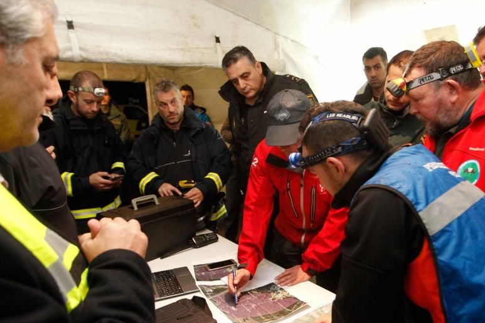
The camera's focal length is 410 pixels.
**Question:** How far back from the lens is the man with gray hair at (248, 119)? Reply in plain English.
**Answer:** The man with gray hair at (248, 119) sits about 2.3 meters away.

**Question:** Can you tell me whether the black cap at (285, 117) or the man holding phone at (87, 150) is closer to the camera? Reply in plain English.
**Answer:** The black cap is the nearer one.

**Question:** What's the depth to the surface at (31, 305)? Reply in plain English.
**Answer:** Estimated at 0.6 meters.

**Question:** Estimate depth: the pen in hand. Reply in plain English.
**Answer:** The camera is 1.4 meters from the pen in hand.

